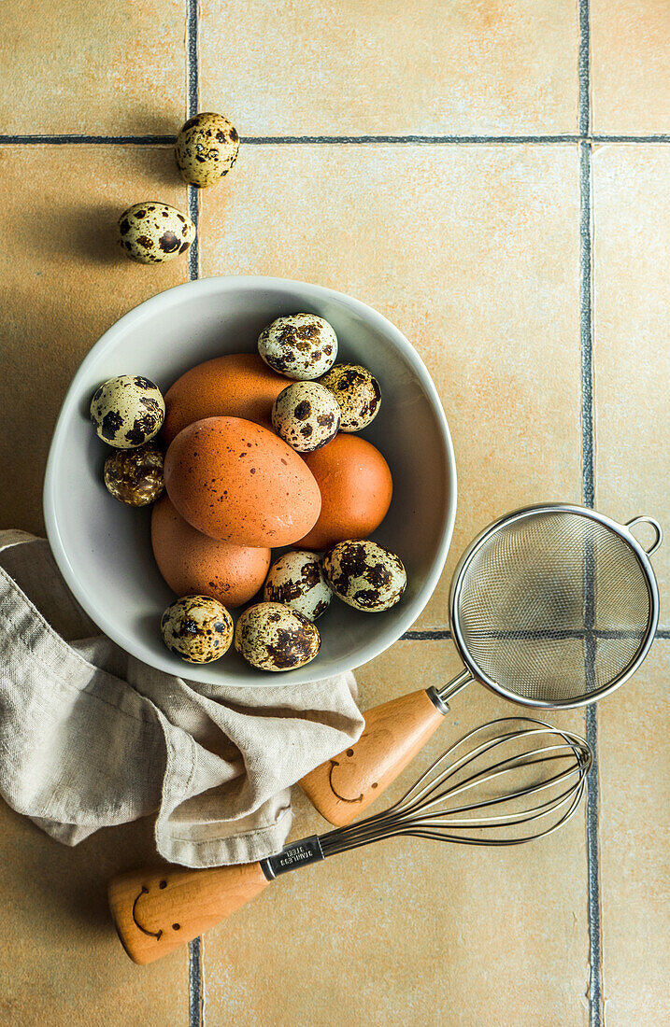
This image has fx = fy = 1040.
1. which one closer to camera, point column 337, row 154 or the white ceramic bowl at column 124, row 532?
The white ceramic bowl at column 124, row 532 is the nearer one.
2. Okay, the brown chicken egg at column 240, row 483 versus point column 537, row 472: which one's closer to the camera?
That would be the brown chicken egg at column 240, row 483.
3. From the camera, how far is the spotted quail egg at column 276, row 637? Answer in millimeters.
Roughly 378 millimeters from the viewpoint.
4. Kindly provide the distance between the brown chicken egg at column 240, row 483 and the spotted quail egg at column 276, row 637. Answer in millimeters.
61 millimeters
